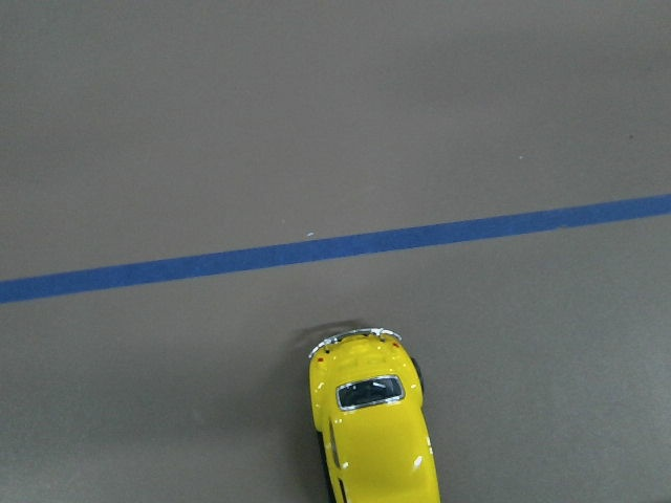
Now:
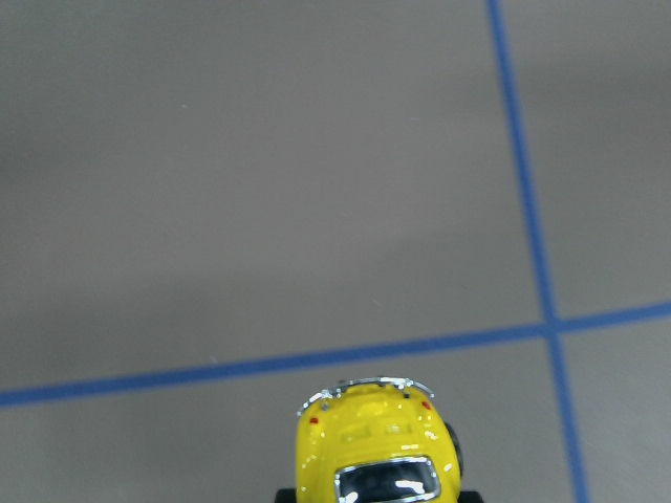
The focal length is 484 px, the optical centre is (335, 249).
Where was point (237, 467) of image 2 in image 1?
hidden
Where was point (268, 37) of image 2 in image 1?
out of view
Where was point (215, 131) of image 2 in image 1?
out of view
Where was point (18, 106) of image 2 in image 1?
out of view
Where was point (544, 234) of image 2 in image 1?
out of view
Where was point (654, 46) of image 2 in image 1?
out of view
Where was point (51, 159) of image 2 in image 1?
out of view
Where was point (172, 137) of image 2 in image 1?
out of view
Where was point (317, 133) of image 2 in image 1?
out of view
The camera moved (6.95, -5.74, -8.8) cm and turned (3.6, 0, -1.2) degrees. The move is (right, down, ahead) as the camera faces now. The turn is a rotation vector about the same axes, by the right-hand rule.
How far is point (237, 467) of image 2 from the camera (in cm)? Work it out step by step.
Match in image 1: hidden, so can't triangulate
Estimated depth: about 30.3 cm
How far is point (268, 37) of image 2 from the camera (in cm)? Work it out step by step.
Match in image 1: out of view, so can't triangulate
Estimated depth: about 36.2 cm
